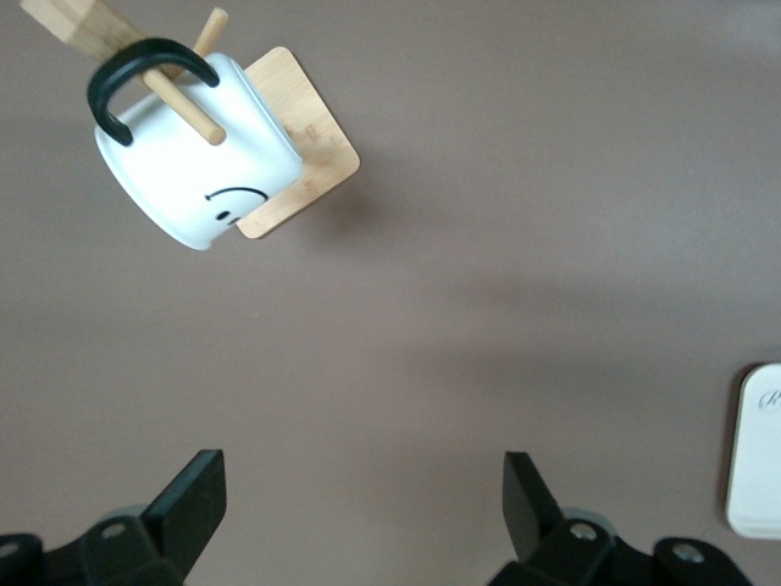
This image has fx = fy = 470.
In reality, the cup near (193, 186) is 90 millimeters wide.
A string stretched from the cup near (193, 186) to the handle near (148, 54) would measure 66 millimeters.
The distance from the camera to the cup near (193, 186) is 260 millimeters.
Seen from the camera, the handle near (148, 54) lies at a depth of 220 millimeters.
